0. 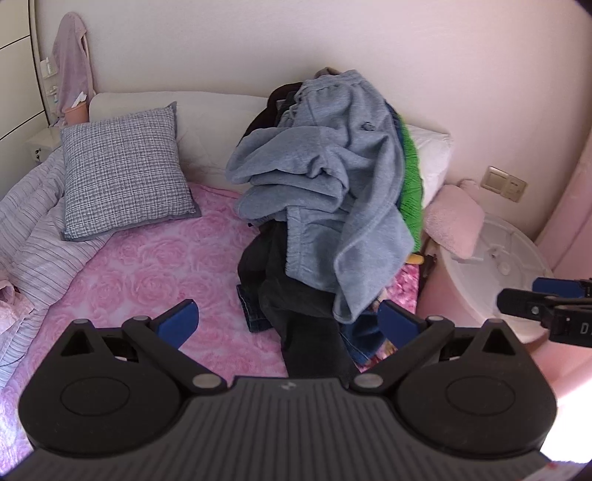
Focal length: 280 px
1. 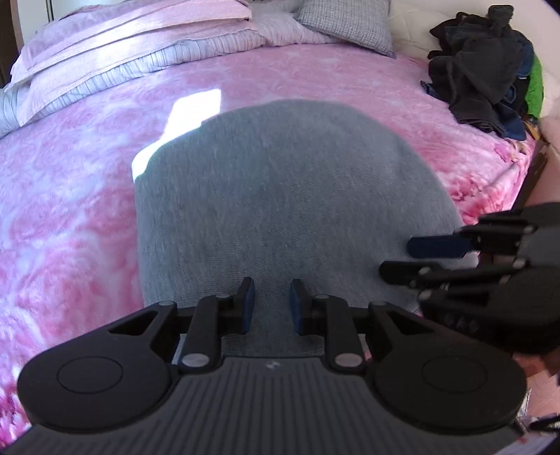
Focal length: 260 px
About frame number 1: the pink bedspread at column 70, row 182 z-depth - 30.2 cm
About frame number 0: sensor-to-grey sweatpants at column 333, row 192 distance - 50.9 cm
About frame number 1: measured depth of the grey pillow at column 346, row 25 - 75.9 cm
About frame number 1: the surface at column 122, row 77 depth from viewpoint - 55.5 cm
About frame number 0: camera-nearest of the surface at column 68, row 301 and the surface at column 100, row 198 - The surface at column 68, row 301
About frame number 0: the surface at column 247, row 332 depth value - 56.1 cm
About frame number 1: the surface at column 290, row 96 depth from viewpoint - 48.1 cm
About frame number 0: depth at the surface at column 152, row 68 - 90.9 cm
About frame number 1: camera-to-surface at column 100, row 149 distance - 35.6 cm
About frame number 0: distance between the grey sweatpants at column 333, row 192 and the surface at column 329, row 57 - 49.0 cm
